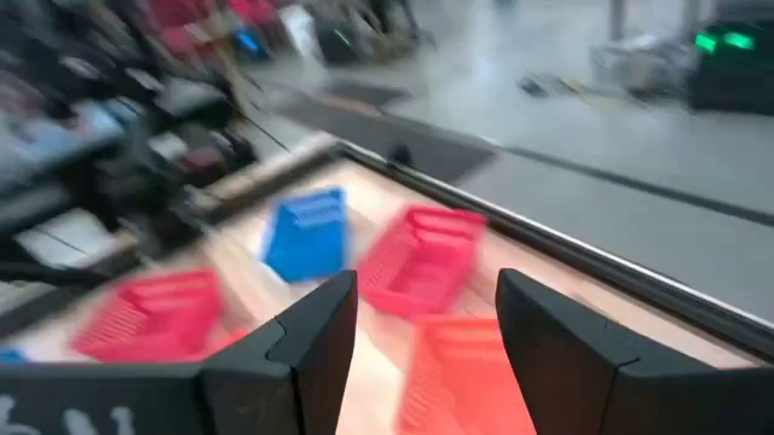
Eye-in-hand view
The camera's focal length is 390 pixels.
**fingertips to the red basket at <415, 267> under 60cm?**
Yep

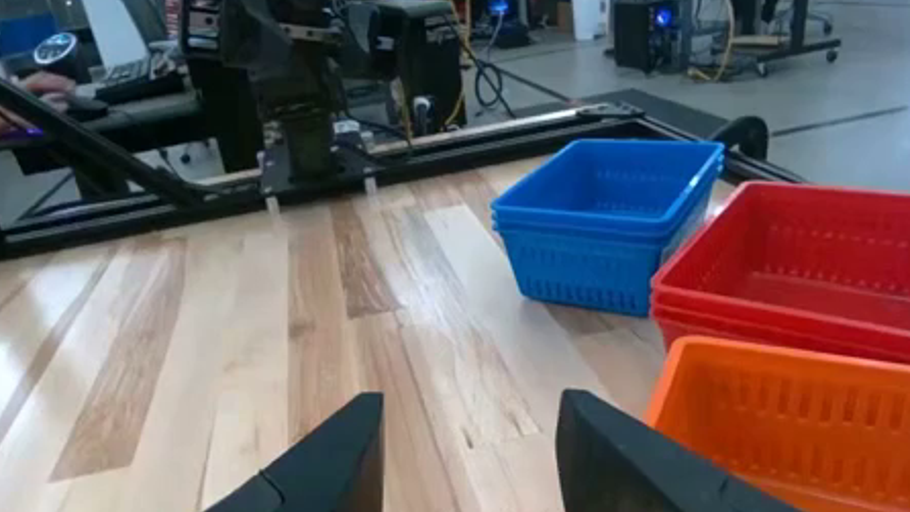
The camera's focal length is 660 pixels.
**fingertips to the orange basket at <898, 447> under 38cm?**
Yep

